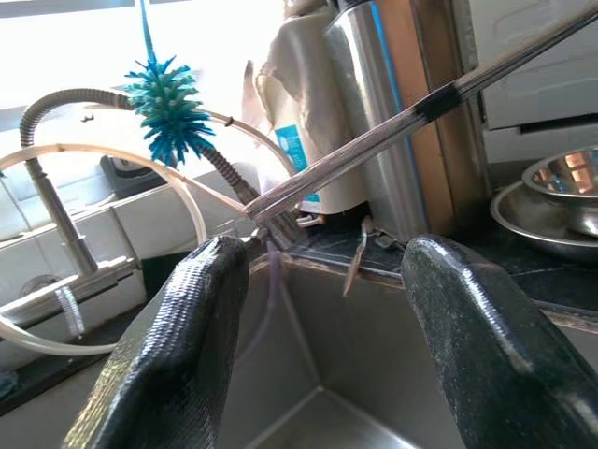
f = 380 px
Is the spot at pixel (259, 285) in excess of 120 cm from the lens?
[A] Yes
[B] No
[B] No
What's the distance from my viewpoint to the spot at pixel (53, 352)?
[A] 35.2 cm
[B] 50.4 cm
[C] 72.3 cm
[A] 35.2 cm
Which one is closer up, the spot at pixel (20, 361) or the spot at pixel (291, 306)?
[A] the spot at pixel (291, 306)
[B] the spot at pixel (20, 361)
[B] the spot at pixel (20, 361)
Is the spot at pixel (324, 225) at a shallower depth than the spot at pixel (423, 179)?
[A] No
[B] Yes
[A] No
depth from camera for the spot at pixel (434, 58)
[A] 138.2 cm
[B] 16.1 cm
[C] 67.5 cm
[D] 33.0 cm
[D] 33.0 cm
